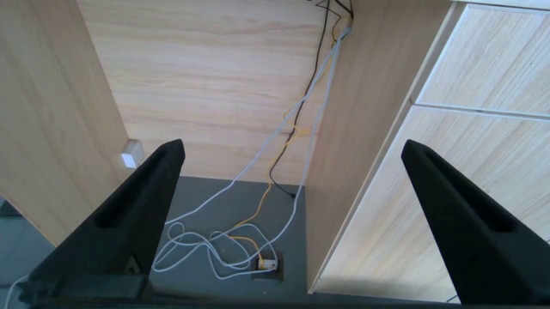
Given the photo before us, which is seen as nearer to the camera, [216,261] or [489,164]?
[489,164]

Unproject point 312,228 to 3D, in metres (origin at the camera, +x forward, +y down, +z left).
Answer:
(0.995, 0.225, -0.124)

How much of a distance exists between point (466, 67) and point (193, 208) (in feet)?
3.37

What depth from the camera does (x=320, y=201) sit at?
91.6cm

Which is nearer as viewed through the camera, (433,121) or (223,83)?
(433,121)

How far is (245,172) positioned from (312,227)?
378 mm

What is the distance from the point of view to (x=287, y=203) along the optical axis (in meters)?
1.19

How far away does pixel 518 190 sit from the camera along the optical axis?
1.600ft

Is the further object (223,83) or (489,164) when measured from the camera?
(223,83)

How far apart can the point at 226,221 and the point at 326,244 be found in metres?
0.47

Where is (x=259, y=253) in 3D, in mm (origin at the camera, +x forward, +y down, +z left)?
(1051, 327, 57)

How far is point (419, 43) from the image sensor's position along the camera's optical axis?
37.7 centimetres

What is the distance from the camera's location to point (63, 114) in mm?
762

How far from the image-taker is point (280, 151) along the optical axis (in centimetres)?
111.6

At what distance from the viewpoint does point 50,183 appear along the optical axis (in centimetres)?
74.7

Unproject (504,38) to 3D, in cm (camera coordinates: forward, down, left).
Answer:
(30.8, -13.2, -24.0)

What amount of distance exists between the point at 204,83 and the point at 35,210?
556 millimetres

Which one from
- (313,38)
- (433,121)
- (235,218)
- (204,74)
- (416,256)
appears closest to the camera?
(433,121)

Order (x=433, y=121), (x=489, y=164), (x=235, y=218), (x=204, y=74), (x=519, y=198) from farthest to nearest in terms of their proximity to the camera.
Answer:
(x=235, y=218) → (x=204, y=74) → (x=519, y=198) → (x=489, y=164) → (x=433, y=121)

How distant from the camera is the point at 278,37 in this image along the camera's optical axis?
804 millimetres

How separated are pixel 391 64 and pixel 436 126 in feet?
0.42

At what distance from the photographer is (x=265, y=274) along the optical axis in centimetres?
101.5

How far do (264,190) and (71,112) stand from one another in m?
0.71
